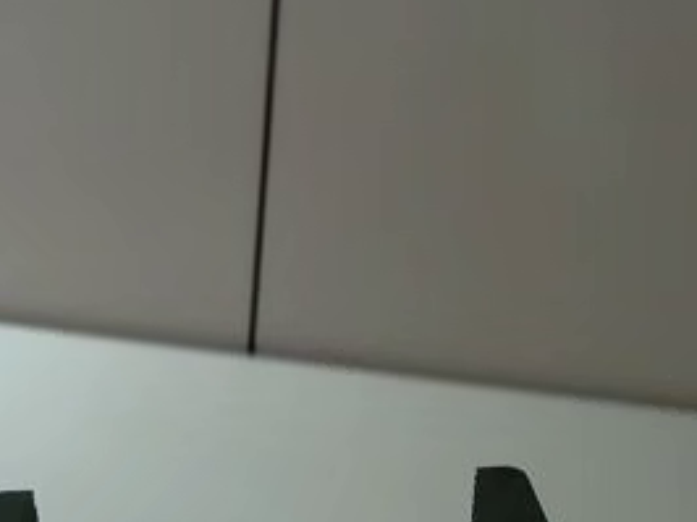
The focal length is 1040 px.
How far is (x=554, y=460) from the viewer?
0.537 metres

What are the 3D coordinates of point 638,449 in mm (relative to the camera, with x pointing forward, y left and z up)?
(552, -147, -97)

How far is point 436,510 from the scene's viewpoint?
0.499m

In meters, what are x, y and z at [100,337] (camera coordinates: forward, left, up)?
(0.588, 0.144, -0.044)

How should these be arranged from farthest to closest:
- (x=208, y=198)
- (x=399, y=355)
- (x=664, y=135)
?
(x=399, y=355), (x=208, y=198), (x=664, y=135)

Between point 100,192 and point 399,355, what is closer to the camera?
point 100,192

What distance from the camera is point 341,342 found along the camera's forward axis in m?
0.584

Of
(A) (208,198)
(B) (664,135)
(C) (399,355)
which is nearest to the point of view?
(B) (664,135)

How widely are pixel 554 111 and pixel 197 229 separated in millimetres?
191

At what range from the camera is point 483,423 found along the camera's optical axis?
21.80 inches

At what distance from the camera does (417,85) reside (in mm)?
497

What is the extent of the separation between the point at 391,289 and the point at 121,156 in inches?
6.31

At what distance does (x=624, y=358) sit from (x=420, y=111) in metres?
0.182

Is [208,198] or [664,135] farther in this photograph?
[208,198]

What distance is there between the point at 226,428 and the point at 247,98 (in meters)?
0.167

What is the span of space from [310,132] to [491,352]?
163 millimetres

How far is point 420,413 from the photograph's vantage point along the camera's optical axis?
554 millimetres

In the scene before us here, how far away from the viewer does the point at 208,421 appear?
20.85 inches

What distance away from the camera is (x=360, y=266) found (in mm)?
556

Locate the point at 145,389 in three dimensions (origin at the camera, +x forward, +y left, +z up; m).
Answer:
(0.543, 0.108, -0.068)

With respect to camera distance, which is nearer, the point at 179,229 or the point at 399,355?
the point at 179,229

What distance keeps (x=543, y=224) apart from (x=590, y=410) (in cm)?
11.1

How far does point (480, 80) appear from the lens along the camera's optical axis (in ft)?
1.621
